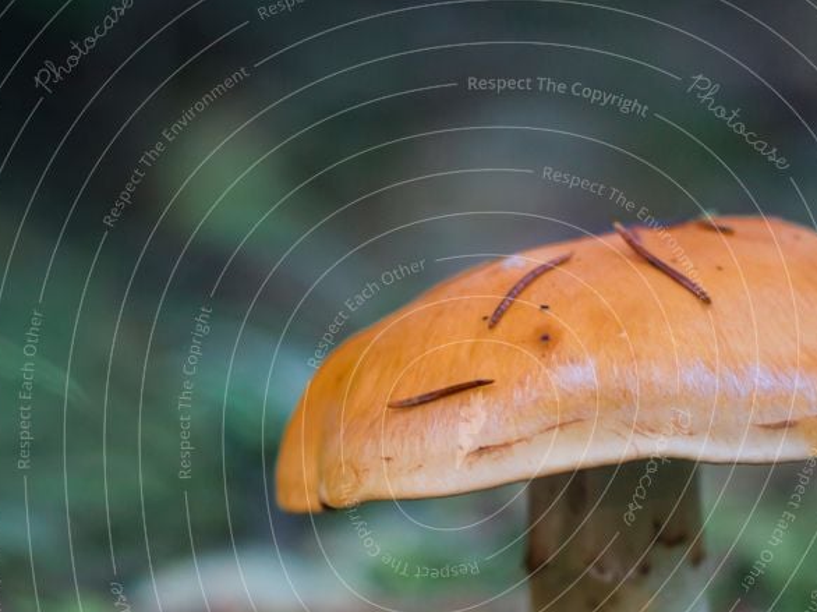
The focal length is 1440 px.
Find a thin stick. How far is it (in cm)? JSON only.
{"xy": [438, 393], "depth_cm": 16.0}
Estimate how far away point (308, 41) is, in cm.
30.1
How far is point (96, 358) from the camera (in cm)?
30.6
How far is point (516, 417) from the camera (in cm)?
15.4
